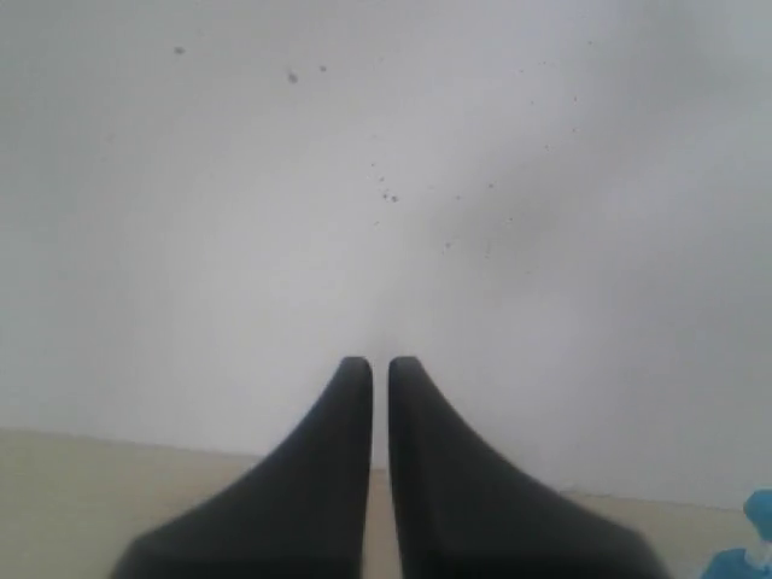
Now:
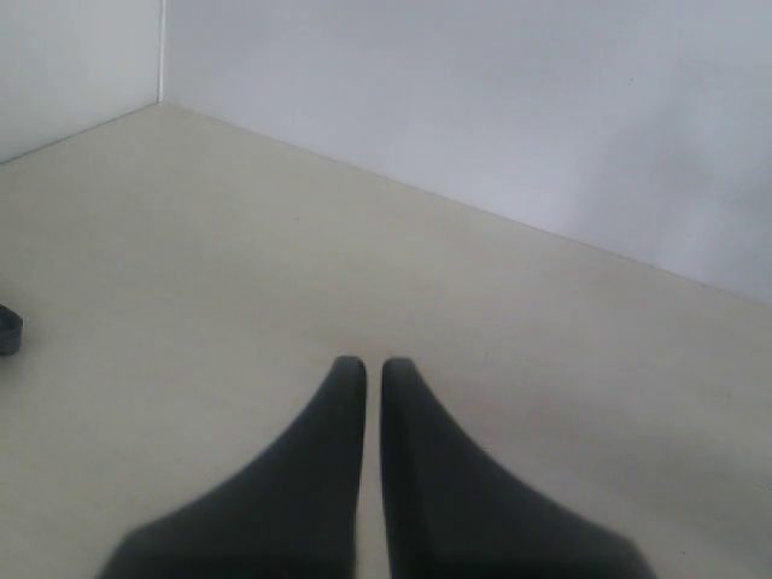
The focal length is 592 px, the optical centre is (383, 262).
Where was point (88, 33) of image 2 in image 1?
out of view
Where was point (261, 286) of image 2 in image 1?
out of view
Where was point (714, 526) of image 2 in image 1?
out of view
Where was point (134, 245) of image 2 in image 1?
out of view
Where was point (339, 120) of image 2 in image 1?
[30, 394]
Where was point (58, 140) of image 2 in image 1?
out of view
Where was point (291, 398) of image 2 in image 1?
out of view
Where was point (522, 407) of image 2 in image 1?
out of view
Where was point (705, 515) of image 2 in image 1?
out of view
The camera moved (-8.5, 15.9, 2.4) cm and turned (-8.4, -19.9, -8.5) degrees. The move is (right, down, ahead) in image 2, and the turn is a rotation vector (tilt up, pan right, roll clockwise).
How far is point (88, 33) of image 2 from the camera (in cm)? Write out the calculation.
In image 1: out of view, so can't triangulate
Depth by eye ≈ 58.4 cm
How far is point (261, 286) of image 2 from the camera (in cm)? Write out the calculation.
In image 1: out of view, so can't triangulate
Depth by eye ≈ 46.7 cm
